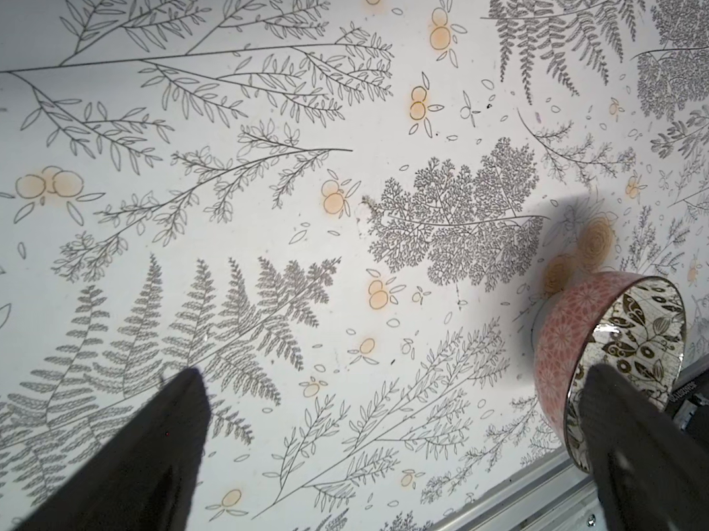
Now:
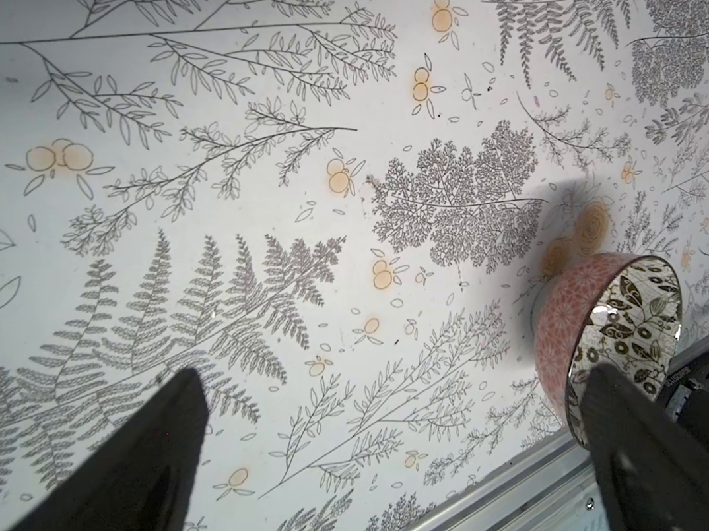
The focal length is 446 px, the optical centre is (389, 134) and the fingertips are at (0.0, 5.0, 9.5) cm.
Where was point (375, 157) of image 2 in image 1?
[371, 178]
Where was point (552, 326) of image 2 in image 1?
[552, 347]
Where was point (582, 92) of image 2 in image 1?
[585, 107]
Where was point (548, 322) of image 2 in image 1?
[548, 343]
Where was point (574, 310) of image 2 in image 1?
[574, 332]
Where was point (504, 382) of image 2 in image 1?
[503, 400]
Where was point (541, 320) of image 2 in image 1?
[541, 340]
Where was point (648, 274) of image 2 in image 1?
[651, 293]
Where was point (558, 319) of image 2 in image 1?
[558, 340]
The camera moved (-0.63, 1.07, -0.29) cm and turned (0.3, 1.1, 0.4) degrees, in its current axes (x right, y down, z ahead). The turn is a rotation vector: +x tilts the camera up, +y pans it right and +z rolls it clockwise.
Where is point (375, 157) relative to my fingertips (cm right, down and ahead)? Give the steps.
Match in image 1: (371, 178)
Lens distortion: small, but non-square pixels can throw off triangulation
Depth ≈ 22.6 cm
Right of the camera = (x - centre x) * depth / focal length = (375 - 389) * 22.6 / 446 = -0.7 cm
Down from the camera = (y - centre y) * depth / focal length = (157 - 134) * 22.6 / 446 = 1.2 cm
Offset = (right, down, depth) - fingertips = (-0.7, 1.2, 22.6) - (0.0, 5.0, 9.5) = (-0.7, -3.8, 13.1) cm
Between the fingers? no
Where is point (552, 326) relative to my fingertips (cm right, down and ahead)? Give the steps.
Match in image 1: (552, 347)
Lens distortion: small
Without the rotation = (552, 347) rotated by (-0.3, -1.1, -0.4) degrees = (544, 347)
Disparity in y = 347 - 326 = 21 px
Pixels from centre = 347 - 134 = 213 px
Depth = (focal length * move down - pixels from centre * move ahead) / disparity = (446 * 1.07 - 213 * (-0.29)) / 21 = (477.22 - (-61.77)) / 21 = 538.99 / 21 = 25.7 cm
Right of the camera ≈ 9.4 cm
Down from the camera ≈ 10.4 cm
Offset = (right, down, depth) - fingertips = (9.4, 10.4, 25.7) - (0.0, 5.0, 9.5) = (9.4, 5.4, 16.2) cm
Between the fingers? no
